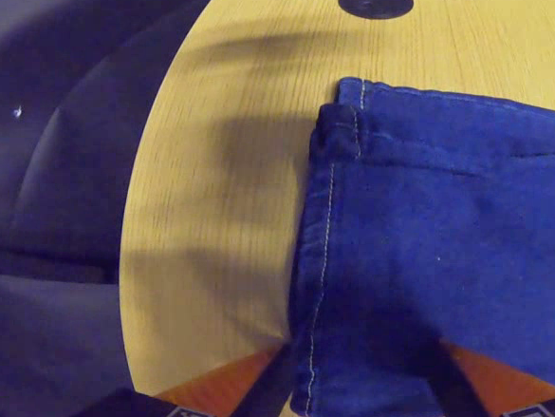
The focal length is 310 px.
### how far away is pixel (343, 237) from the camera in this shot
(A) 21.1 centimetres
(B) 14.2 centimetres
(B) 14.2 centimetres

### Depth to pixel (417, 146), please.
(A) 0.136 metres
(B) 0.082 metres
(A) 0.136 metres

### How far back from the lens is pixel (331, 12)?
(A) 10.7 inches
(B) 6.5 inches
(B) 6.5 inches

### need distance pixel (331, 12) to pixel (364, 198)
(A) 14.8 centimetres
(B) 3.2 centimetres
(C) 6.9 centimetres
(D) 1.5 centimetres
(A) 14.8 centimetres

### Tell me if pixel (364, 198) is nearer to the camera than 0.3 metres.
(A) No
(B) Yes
(B) Yes

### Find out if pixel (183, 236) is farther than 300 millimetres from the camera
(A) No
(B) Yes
(A) No

